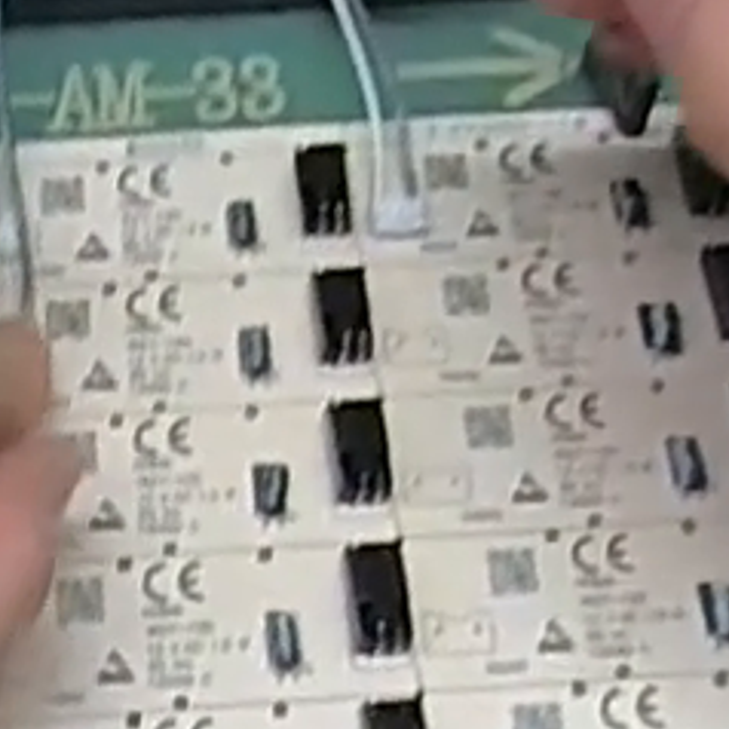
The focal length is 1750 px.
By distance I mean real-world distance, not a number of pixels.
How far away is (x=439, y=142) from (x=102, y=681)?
0.360 ft

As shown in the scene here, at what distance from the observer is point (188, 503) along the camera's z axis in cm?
26.7

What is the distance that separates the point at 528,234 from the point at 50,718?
0.368 ft

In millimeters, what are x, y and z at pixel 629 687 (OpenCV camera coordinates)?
(39, 47, 260)

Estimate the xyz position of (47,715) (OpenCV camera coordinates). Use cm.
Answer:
(-4.6, 5.1, 24.9)

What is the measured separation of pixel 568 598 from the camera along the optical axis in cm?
26.6

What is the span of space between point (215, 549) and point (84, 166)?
0.240 ft

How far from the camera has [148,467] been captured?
0.884ft

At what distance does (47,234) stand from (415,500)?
0.07 m

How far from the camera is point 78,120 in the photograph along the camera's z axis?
299mm

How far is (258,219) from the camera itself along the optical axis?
29.0 cm

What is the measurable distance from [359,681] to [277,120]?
10.1cm

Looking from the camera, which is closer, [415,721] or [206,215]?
[415,721]

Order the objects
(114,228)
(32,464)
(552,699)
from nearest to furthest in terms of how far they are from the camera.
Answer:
(32,464)
(552,699)
(114,228)

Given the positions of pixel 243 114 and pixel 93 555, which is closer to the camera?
pixel 93 555

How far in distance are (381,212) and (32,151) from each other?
0.06 metres

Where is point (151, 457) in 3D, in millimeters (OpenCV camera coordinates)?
(-33, 15, 270)

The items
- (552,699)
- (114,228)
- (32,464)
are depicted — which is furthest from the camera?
(114,228)

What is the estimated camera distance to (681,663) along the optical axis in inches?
10.36

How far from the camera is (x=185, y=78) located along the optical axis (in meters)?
0.30

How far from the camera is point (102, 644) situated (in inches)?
10.06

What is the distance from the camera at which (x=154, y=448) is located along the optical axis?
0.27m

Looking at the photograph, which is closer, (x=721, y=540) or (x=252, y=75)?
(x=721, y=540)
